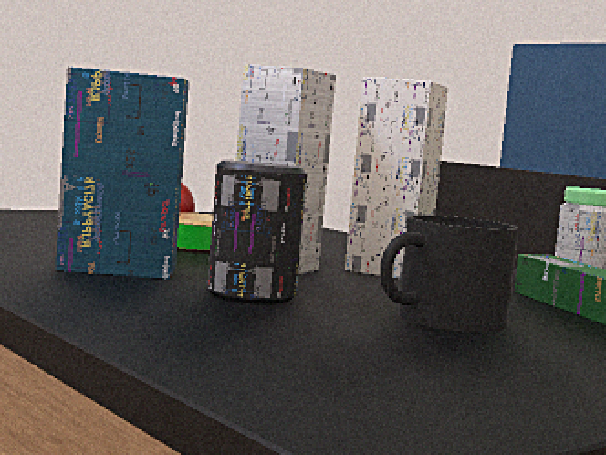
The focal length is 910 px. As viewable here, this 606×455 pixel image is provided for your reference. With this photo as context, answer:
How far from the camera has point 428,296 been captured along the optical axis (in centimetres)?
69.5

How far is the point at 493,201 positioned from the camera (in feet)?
4.815

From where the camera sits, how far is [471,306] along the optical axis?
27.03 inches

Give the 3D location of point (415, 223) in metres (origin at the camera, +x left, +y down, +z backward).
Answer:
(-0.088, -0.003, -0.706)

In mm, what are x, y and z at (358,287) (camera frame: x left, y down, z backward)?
(-52, 56, -846)

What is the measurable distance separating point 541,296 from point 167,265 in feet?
1.146

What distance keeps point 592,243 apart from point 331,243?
1.198ft

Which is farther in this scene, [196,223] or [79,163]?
[196,223]

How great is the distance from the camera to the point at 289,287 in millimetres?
738

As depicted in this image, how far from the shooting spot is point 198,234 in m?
0.973

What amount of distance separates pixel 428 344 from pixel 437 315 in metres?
0.061

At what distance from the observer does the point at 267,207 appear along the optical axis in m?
0.716

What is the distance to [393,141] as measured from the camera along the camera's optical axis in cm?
91.3

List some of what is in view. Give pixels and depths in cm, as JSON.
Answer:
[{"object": "can", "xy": [256, 231], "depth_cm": 71.7}, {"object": "box", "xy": [121, 172], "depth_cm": 79.2}]

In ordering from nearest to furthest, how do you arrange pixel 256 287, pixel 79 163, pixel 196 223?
pixel 256 287
pixel 79 163
pixel 196 223

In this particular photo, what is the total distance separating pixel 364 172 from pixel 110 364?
0.458 m

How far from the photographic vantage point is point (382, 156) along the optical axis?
919 mm

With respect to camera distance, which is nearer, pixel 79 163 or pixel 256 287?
pixel 256 287
